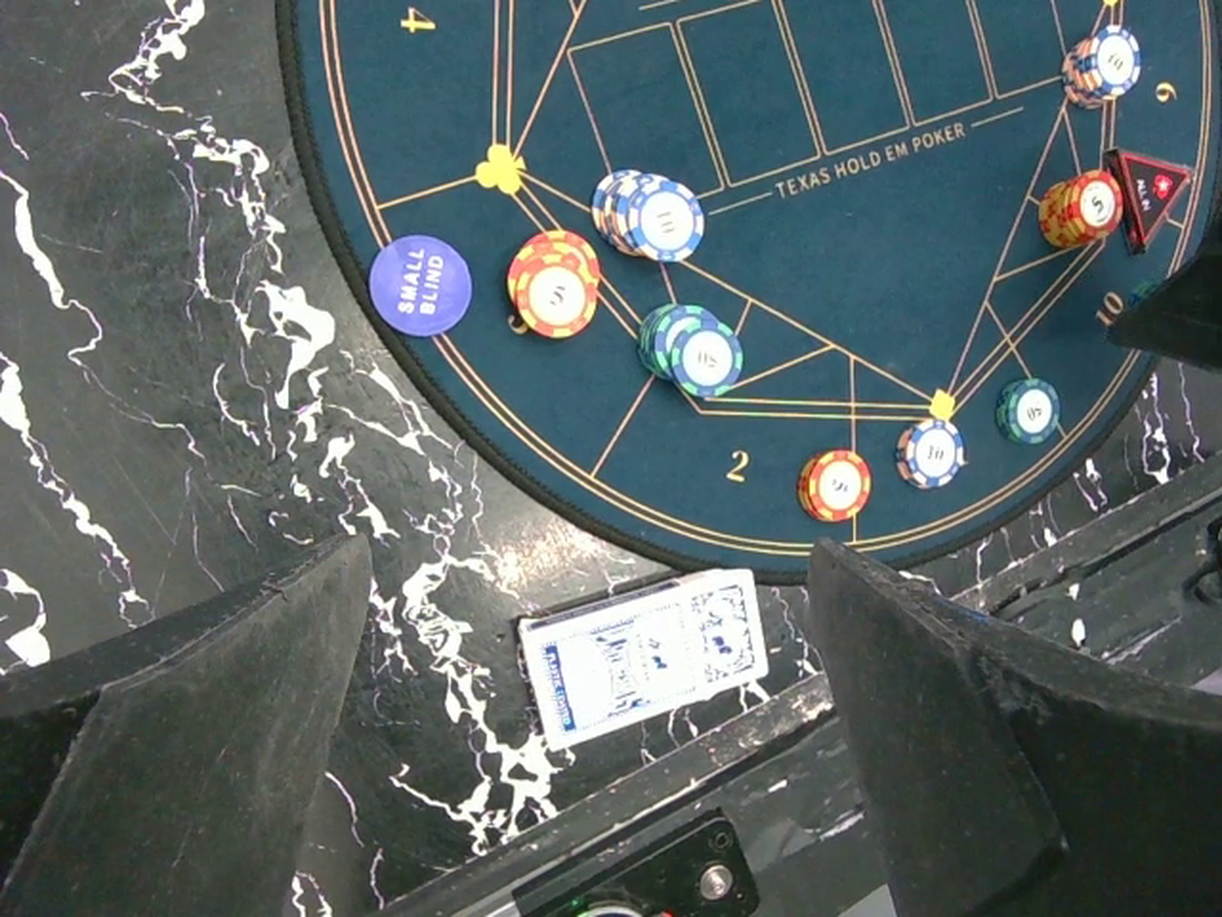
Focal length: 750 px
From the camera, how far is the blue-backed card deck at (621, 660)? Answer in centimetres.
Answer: 39.1 cm
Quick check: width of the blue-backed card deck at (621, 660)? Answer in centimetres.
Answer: 6.8 cm
